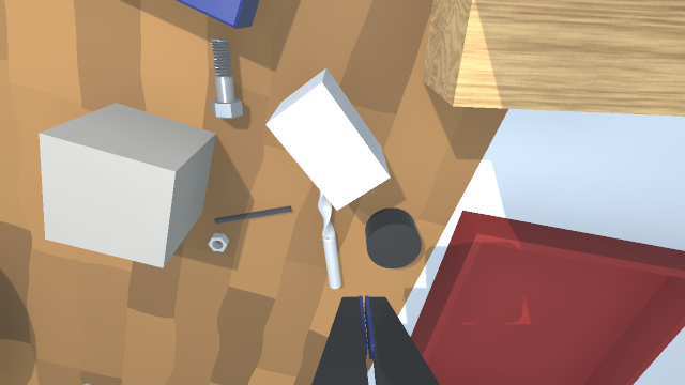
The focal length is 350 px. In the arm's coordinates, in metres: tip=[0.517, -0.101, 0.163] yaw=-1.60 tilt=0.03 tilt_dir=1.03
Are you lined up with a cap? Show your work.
Cap: at (392, 239)
Going straight down, the gripper lands at: (353, 168)
Offset right in the picture ≈ 0.022 m
Offset up in the picture ≈ -0.032 m
Picture right, in the arm's axes = (cos(yaw), sin(yaw)) = (cos(-1.60), sin(-1.60)) = (-0.029, -1.000)
Picture up, in the arm's axes = (-sin(yaw), cos(yaw)) = (1.000, -0.029)
Move = offset right * picture right + offset up * picture up = 0.022 * (-0.029, -1.000) + (-0.032) * (1.000, -0.029) = (-0.033, -0.021) m
Goal = tip + move = (0.517, -0.101) + (-0.033, -0.021) = (0.484, -0.122) m
Length of the move = sqrt((-0.033)^2 + (-0.021)^2) = 0.039 m
Lined up (within 0.02 m)? 0.039 >= 0.02, so no
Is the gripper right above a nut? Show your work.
Nut: at (221, 239)
Going straight down, the gripper lands at: (353, 168)
Offset right in the picture ≈ -0.075 m
Offset up in the picture ≈ -0.043 m
Picture right, in the arm's axes = (cos(yaw), sin(yaw)) = (cos(-1.60), sin(-1.60)) = (-0.029, -1.000)
Picture up, in the arm's axes = (-sin(yaw), cos(yaw)) = (1.000, -0.029)
Move = offset right * picture right + offset up * picture up = -0.075 * (-0.029, -1.000) + (-0.043) * (1.000, -0.029) = (-0.041, 0.076) m
Goal = tip + move = (0.517, -0.101) + (-0.041, 0.076) = (0.476, -0.025) m
Length of the move = sqrt((-0.041)^2 + 0.076^2) = 0.086 m
Lined up (within 0.02 m)? 0.086 >= 0.02, so no
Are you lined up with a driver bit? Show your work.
Driver bit: at (253, 214)
Going straight down, the gripper lands at: (353, 168)
Offset right in the picture ≈ -0.055 m
Offset up in the picture ≈ -0.028 m
Picture right, in the arm's axes = (cos(yaw), sin(yaw)) = (cos(-1.60), sin(-1.60)) = (-0.029, -1.000)
Picture up, in the arm's axes = (-sin(yaw), cos(yaw)) = (1.000, -0.029)
Move = offset right * picture right + offset up * picture up = -0.055 * (-0.029, -1.000) + (-0.028) * (1.000, -0.029) = (-0.026, 0.056) m
Goal = tip + move = (0.517, -0.101) + (-0.026, 0.056) = (0.491, -0.045) m
Length of the move = sqrt((-0.026)^2 + 0.056^2) = 0.062 m
Lined up (within 0.02 m)? 0.062 >= 0.02, so no
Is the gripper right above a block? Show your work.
Block: at (330, 140)
Going straight down, the gripper lands at: (353, 168)
Offset right in the picture ≈ -0.012 m
Offset up in the picture ≈ 0.030 m
Picture right, in the arm's axes = (cos(yaw), sin(yaw)) = (cos(-1.60), sin(-1.60)) = (-0.029, -1.000)
Picture up, in the arm's axes = (-sin(yaw), cos(yaw)) = (1.000, -0.029)
Move = offset right * picture right + offset up * picture up = -0.012 * (-0.029, -1.000) + 0.030 * (1.000, -0.029) = (0.030, 0.011) m
Goal = tip + move = (0.517, -0.101) + (0.030, 0.011) = (0.547, -0.090) m
Length of the move = sqrt(0.030^2 + 0.011^2) = 0.032 m
Lined up (within 0.02 m)? 0.032 >= 0.02, so no
